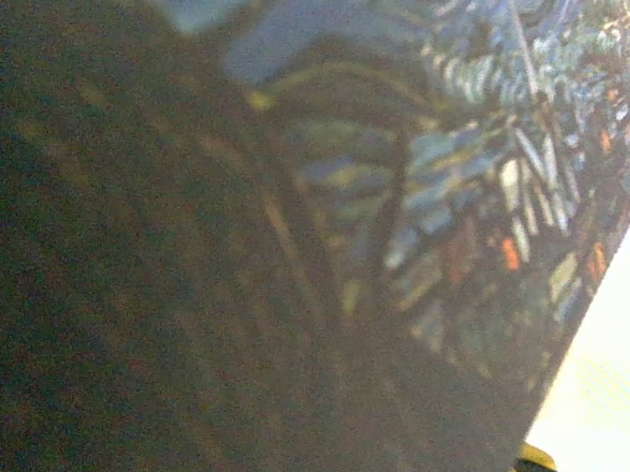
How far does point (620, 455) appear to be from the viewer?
474mm

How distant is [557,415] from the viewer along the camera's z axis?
505 mm

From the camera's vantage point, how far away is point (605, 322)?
49.0 centimetres

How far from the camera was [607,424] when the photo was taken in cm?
48.3

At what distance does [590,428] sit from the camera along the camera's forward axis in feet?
1.605

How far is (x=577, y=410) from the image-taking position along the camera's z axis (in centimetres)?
49.6

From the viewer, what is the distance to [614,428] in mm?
480
